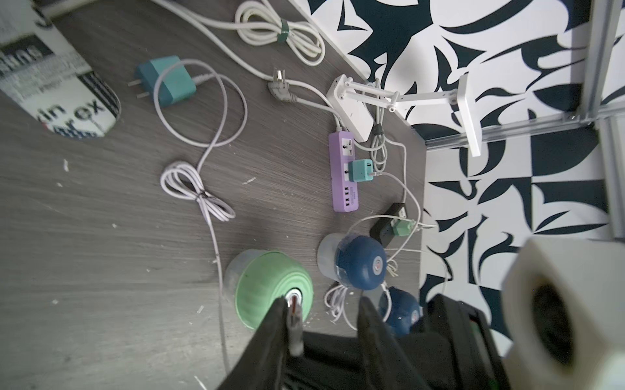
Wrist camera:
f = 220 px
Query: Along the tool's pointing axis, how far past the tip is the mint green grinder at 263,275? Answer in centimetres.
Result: I'd say 11.2 centimetres.
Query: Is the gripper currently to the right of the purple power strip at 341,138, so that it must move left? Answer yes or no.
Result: No
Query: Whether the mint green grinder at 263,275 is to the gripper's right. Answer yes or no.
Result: No
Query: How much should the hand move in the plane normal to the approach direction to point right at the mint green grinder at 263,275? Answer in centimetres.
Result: Shift 6.0 centimetres to the left and 10.2 centimetres down.
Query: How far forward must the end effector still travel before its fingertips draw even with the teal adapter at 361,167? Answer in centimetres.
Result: Still 33.9 centimetres.
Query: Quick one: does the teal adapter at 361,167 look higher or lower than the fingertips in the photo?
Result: In the photo, the teal adapter at 361,167 appears higher than the fingertips.
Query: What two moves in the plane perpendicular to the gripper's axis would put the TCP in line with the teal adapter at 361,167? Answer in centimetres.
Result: To center the teal adapter at 361,167 on the tool axis, the gripper moves 8.6 centimetres to the right and 7.2 centimetres down.
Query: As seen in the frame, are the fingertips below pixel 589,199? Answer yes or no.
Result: Yes.
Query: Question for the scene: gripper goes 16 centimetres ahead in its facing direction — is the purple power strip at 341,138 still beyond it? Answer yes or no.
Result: Yes
